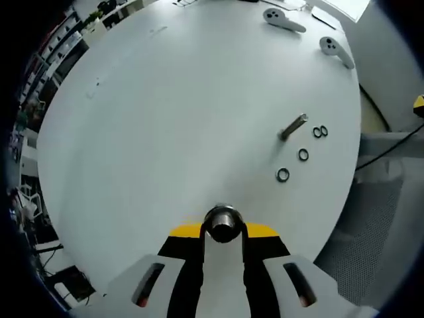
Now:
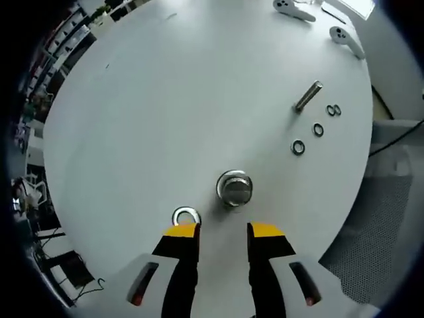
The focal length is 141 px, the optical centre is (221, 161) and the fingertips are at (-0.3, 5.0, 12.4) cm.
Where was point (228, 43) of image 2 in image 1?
[217, 62]
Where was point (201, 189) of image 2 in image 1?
[194, 205]
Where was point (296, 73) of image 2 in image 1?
[285, 92]
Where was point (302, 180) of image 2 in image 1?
[286, 204]
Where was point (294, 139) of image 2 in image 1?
[279, 167]
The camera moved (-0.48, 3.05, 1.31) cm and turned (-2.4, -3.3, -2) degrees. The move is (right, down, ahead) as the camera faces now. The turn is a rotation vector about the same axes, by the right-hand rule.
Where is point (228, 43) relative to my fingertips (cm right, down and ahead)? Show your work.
Match in image 1: (217, 62)
Lens distortion: too large to triangulate
Depth ≈ 18.3 cm
Right of the camera ≈ 1.2 cm
Down from the camera ≈ -21.0 cm
Offset = (right, down, depth) − fingertips = (1.2, -21.0, 18.3) − (-0.3, 5.0, 12.4) = (1.5, -26.0, 5.9) cm
Between the fingers? no
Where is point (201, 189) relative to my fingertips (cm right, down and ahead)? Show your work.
Match in image 1: (194, 205)
Lens distortion: too large to triangulate
Depth ≈ 15.7 cm
Right of the camera = (x − centre x) × depth / focal length = (201 − 221) × 15.7 / 141 = -2.2 cm
Down from the camera = (y − centre y) × depth / focal length = (189 − 161) × 15.7 / 141 = 3.1 cm
Offset = (right, down, depth) − fingertips = (-2.2, 3.1, 15.7) − (-0.3, 5.0, 12.4) = (-1.9, -1.9, 3.3) cm
Between the fingers? no
